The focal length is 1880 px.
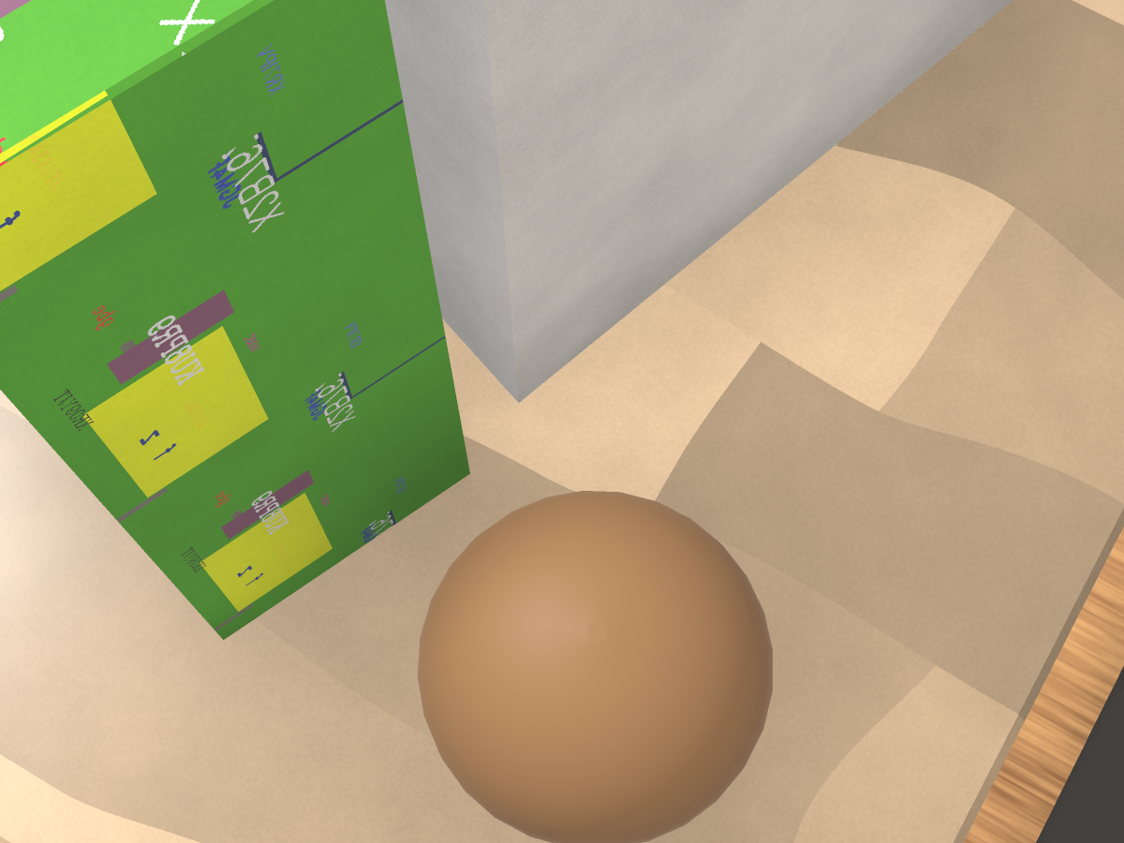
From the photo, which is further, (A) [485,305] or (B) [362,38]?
(A) [485,305]

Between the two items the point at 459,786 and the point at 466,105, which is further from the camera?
the point at 459,786

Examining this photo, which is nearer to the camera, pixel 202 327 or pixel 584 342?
pixel 202 327

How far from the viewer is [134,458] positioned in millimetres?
282

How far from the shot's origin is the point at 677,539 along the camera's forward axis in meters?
0.338

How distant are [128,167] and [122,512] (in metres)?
0.097

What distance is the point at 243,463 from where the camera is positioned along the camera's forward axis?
0.311 meters

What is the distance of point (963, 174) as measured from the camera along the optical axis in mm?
422

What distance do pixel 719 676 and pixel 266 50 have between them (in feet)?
0.523

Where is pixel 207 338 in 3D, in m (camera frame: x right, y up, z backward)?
(-0.050, 0.012, -0.263)

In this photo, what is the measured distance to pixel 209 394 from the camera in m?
0.279

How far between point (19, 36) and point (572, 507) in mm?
165

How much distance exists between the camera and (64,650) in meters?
0.390

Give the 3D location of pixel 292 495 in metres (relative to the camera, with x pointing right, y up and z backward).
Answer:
(-0.049, -0.014, -0.341)

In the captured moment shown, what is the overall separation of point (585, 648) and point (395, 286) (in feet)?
0.244

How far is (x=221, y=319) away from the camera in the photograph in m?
0.260

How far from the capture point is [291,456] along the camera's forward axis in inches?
12.73
